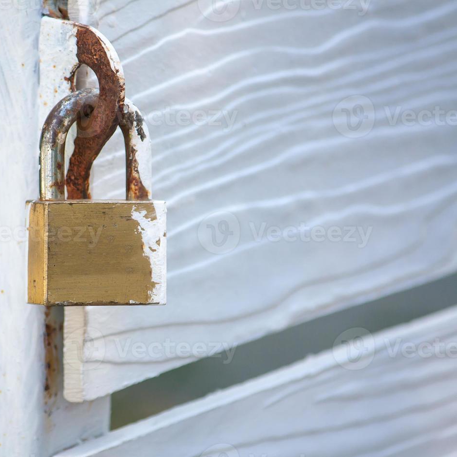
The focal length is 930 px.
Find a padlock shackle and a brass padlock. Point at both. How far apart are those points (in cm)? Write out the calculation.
Padlock shackle: at (60, 139), depth: about 29.1 cm
Brass padlock: at (95, 227), depth: about 28.0 cm
Offset in the image plane: about 3.0 cm
Depth offset = 29.1 - 28.0 = 1.1 cm
Distance = sqrt(offset in the image plane^2 + depth offset^2) = sqrt(3.0^2 + 1.1^2) = 3.2 cm
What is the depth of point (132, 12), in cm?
35.3
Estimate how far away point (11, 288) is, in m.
0.331
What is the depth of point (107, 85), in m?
0.290
